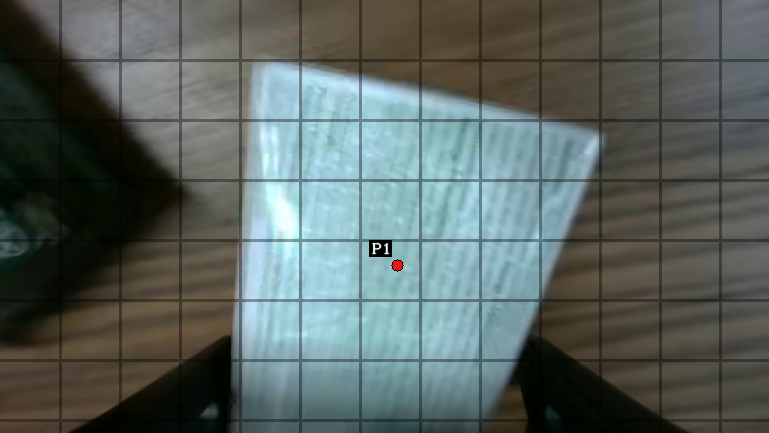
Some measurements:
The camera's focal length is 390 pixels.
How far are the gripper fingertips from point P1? ~1.2 in
